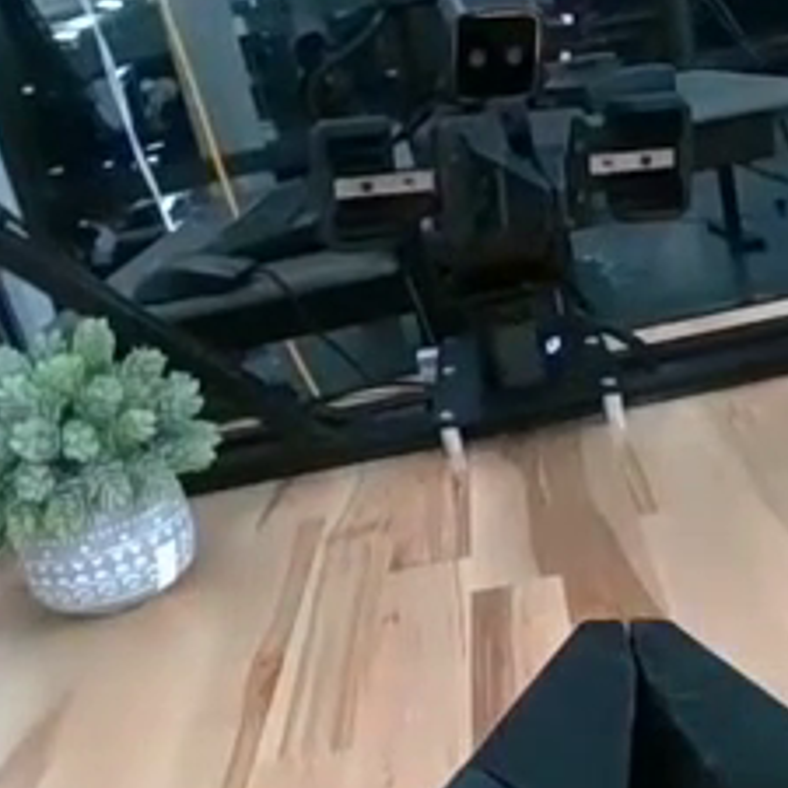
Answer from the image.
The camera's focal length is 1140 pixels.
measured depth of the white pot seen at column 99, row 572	22.9 in.
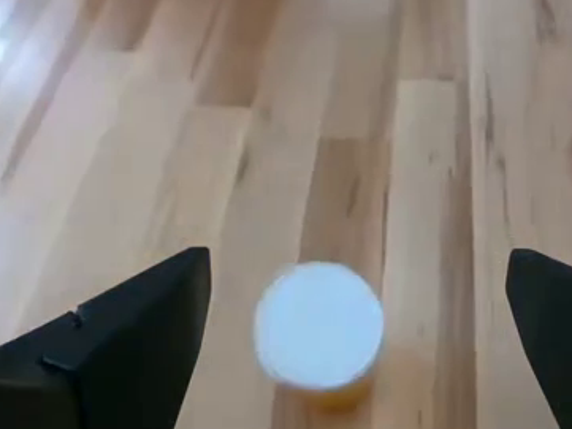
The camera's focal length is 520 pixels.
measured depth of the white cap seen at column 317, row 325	6.9 in.
